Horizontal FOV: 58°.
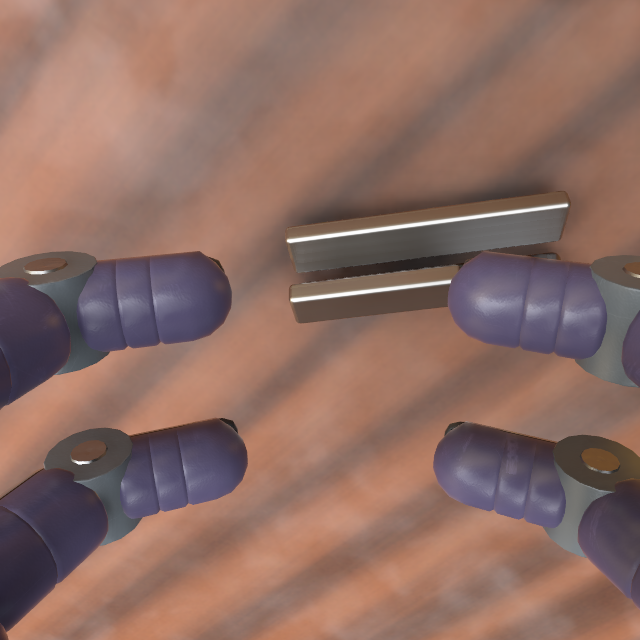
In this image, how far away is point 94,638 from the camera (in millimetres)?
336

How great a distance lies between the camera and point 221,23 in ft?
0.63

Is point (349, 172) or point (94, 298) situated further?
point (349, 172)

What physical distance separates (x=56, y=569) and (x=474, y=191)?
176mm

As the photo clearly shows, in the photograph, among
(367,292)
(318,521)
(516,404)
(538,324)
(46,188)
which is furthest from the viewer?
(318,521)

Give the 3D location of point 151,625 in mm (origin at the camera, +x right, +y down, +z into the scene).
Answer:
(-95, 173, 328)

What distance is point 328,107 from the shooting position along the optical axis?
0.20m

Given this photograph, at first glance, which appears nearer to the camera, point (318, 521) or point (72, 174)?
point (72, 174)

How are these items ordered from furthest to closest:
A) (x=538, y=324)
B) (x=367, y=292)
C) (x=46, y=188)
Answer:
(x=46, y=188) → (x=367, y=292) → (x=538, y=324)

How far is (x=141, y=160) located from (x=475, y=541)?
0.768 ft

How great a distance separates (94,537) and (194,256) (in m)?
0.06

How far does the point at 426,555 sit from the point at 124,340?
0.23m

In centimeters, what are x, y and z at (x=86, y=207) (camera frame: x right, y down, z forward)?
(-8.9, -4.3, 22.3)

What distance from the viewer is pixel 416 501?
0.28 meters

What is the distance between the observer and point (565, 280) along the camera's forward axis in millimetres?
109

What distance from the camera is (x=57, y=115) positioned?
208mm

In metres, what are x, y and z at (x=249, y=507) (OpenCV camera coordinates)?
(-0.035, 0.092, 0.286)

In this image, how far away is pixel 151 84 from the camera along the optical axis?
202 millimetres

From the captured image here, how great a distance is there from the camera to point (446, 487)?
0.14 metres

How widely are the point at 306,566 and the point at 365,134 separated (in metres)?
0.22

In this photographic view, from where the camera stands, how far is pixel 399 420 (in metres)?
0.26

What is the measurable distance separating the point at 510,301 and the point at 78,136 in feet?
0.56

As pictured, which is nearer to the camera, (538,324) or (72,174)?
(538,324)
